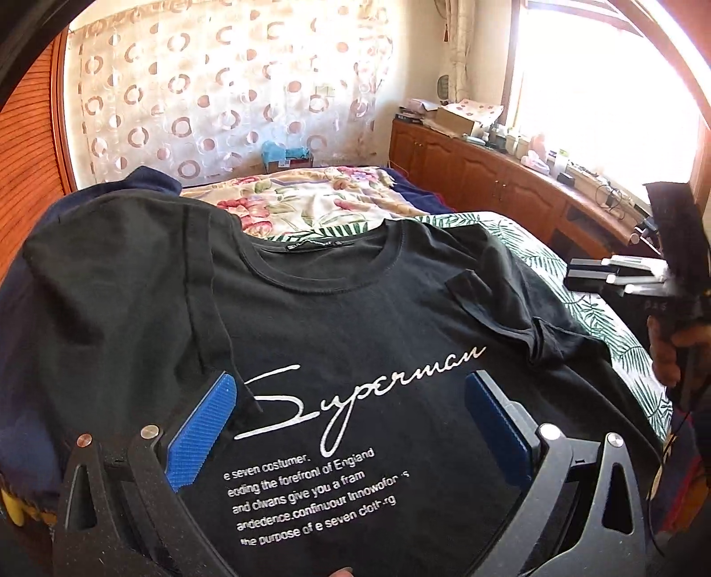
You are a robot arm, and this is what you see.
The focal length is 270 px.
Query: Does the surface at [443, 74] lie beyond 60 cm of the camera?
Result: Yes
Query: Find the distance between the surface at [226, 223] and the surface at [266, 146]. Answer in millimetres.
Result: 1756 mm
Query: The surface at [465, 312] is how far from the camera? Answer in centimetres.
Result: 23.4 cm
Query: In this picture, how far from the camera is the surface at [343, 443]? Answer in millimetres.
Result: 147 mm
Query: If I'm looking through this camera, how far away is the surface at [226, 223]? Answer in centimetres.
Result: 22.1 cm
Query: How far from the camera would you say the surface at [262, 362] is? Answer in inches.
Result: 7.1 in
